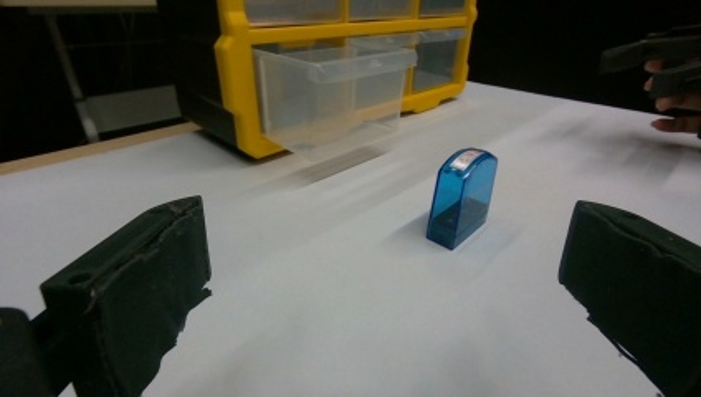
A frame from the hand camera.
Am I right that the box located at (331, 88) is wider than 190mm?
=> no
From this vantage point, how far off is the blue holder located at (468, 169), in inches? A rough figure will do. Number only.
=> 9
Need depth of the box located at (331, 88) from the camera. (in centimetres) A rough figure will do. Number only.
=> 28
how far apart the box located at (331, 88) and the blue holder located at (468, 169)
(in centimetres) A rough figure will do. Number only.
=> 12
